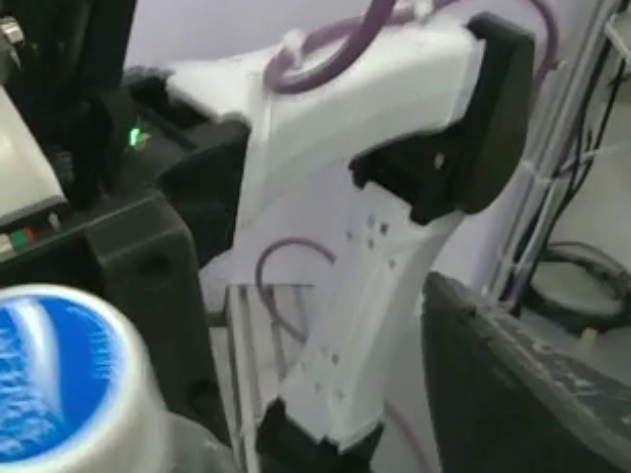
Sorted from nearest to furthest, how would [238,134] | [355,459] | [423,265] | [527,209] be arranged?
1. [238,134]
2. [423,265]
3. [355,459]
4. [527,209]

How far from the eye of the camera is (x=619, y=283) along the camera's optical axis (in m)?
1.075

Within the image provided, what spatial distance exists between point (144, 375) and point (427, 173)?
0.417m

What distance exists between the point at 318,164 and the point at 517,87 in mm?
138

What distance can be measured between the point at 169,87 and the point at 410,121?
0.476 feet

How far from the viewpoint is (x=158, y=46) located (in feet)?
2.541

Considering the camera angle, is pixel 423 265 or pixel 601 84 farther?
pixel 601 84

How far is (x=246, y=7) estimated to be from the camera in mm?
769

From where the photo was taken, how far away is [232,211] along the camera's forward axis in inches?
13.44

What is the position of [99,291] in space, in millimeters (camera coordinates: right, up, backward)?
(-48, -12, -193)

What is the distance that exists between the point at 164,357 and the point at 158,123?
15.4 centimetres

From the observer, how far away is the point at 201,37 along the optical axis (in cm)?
77.8

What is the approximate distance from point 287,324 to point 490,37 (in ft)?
1.705

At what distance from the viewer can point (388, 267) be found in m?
0.560

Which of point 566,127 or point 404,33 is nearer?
point 404,33

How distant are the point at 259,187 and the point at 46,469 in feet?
0.896

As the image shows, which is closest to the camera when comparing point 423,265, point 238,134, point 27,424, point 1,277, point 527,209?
point 27,424

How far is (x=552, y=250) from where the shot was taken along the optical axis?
110.5 centimetres

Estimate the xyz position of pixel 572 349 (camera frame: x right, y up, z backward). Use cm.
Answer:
(27.4, -12.0, -98.4)

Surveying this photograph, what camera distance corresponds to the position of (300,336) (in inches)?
36.15

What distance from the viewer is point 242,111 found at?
359mm

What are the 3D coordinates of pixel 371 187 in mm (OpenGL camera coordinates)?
(33, 30, -542)

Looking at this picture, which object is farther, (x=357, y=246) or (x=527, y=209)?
(x=527, y=209)
